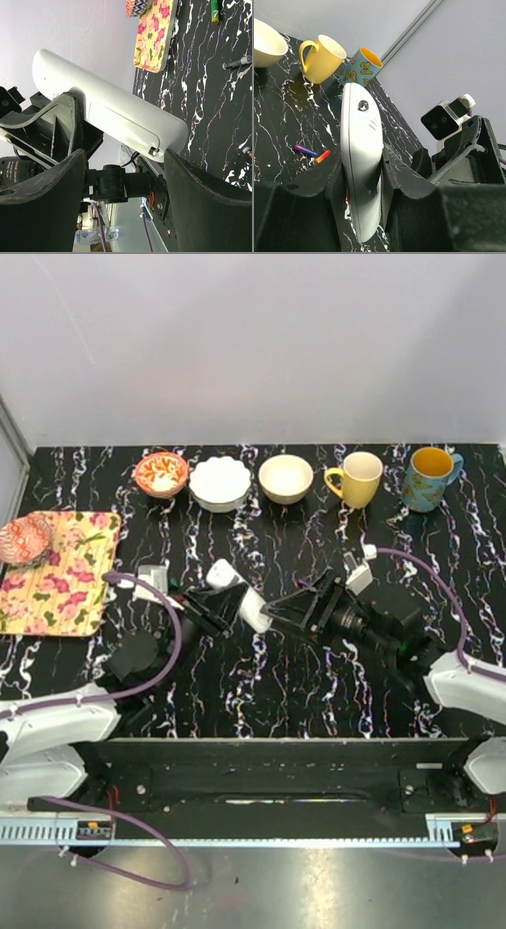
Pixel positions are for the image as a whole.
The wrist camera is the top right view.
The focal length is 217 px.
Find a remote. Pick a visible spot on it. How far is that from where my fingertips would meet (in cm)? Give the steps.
Where the fingertips would meet: at (364, 149), depth ~ 14.9 cm
Remote: at (361, 153), depth ~ 9.9 cm
Forward = object depth - fingertip depth = 9.9 - 14.9 = -5.0 cm
Right of the fingertips ~ 0.0 cm
Down from the fingertips ~ -0.5 cm
Total distance = sqrt(forward**2 + right**2 + down**2) = sqrt((-5.0)**2 + 0.0**2 + (-0.5)**2) = 5.0 cm
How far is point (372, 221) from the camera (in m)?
0.141
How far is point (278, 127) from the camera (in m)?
0.390
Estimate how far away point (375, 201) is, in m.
0.130
